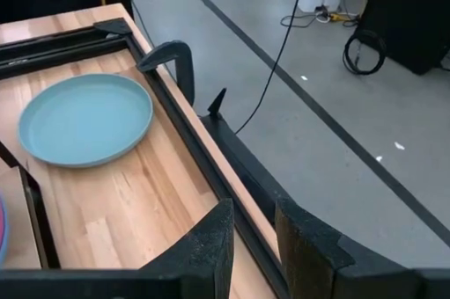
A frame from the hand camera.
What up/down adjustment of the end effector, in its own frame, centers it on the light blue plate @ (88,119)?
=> down: 1.5 inches
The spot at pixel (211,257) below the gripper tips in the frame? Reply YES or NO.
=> YES
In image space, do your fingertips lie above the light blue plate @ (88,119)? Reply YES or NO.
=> NO
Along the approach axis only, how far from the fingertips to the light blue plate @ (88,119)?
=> 13.0 inches
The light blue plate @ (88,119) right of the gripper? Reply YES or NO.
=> NO
